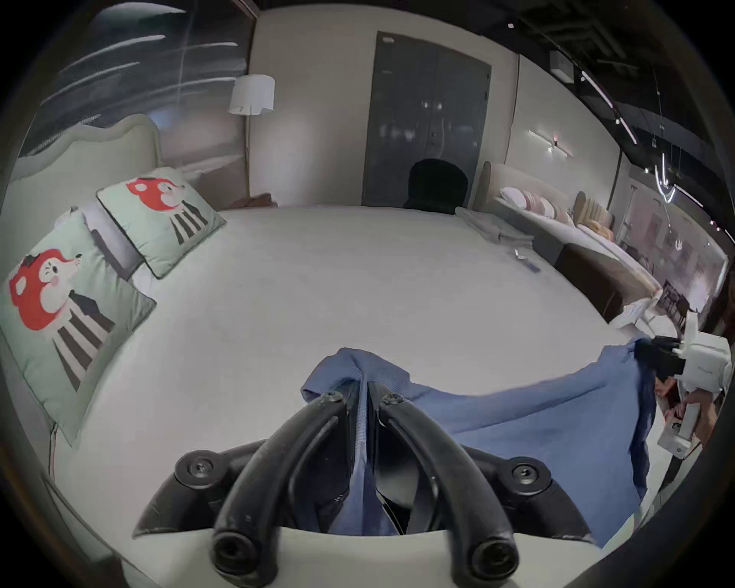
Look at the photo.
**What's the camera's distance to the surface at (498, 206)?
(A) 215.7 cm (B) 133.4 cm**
A

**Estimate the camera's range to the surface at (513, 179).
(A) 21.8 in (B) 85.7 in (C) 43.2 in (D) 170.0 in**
B

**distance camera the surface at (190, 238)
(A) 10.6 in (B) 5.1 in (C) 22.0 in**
C

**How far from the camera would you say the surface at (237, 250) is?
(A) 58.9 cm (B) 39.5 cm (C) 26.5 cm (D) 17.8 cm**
A

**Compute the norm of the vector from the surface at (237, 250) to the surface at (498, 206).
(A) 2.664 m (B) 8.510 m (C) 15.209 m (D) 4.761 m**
A

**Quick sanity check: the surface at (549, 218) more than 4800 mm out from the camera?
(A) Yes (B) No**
B

